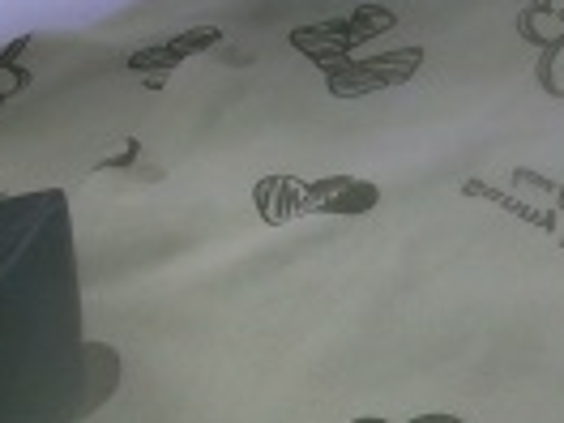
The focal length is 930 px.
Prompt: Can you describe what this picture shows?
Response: It is a blurry close-up of pale, softly creased fabric with dark sketch-like printed designs, and part of a dark object shows at the left edge.

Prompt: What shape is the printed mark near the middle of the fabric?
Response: It is like two rounded ovals joined end to end, a bit like a peanut.

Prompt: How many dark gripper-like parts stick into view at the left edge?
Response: There is one.

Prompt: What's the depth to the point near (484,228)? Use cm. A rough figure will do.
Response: Close to 21 cm.

